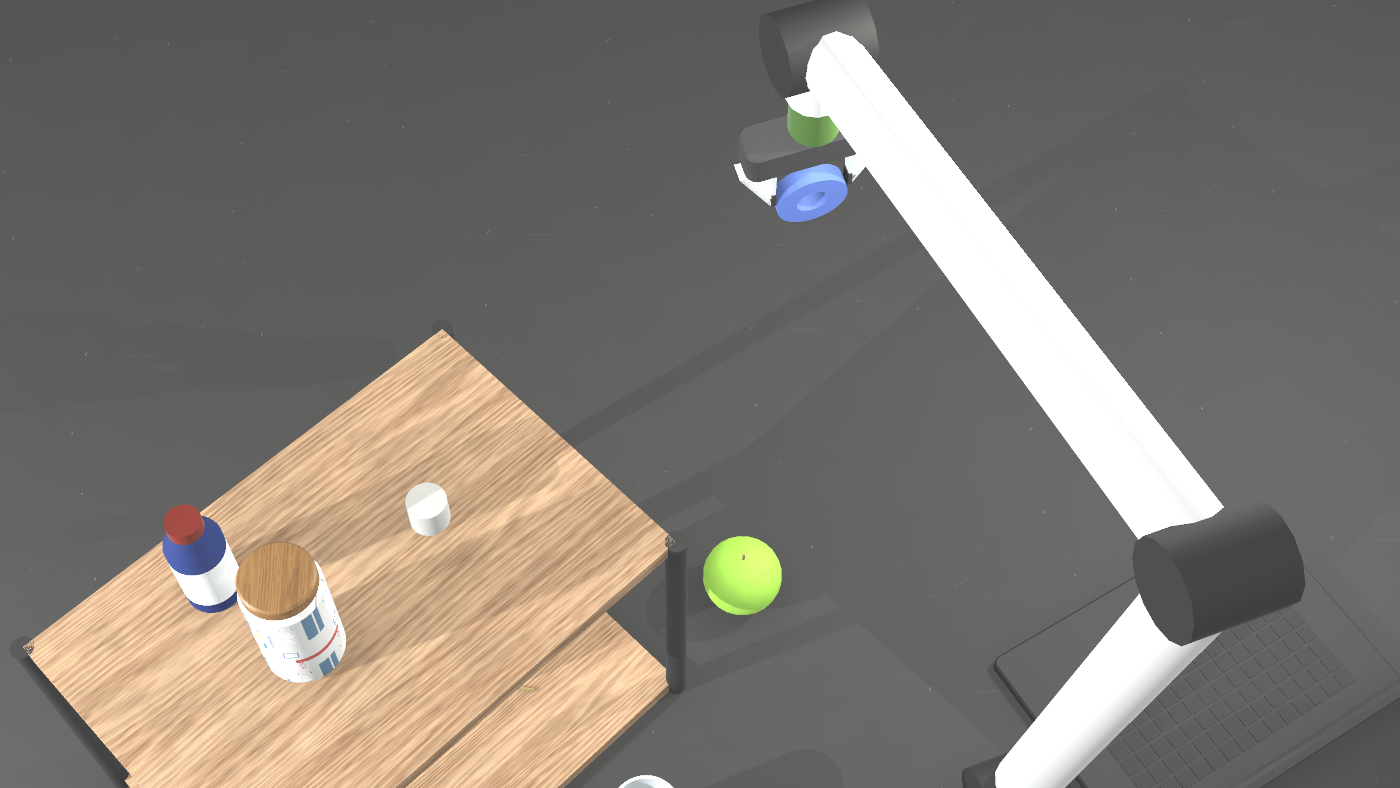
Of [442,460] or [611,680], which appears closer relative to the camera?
[442,460]

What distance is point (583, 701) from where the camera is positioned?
178.5cm

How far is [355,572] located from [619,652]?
0.378 metres

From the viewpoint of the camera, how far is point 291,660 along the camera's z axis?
4.673ft

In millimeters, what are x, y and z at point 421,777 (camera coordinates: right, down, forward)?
(-274, 377, 1741)

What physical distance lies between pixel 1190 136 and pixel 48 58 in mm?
1447

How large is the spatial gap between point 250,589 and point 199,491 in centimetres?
59.5

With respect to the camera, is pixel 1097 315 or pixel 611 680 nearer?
pixel 611 680

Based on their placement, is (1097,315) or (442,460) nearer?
(442,460)

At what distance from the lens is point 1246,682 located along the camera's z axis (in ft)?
5.935

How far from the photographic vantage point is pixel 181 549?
1.420 meters

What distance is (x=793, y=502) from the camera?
1.927m

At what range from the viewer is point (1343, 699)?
1.800 metres

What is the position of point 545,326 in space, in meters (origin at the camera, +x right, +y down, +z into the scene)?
(-0.179, -0.078, 2.046)

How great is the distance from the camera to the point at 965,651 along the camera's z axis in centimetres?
183.6

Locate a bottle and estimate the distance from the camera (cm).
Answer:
[200, 559], 142.9 cm

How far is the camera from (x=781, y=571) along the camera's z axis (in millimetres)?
1834

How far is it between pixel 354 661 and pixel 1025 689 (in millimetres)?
703
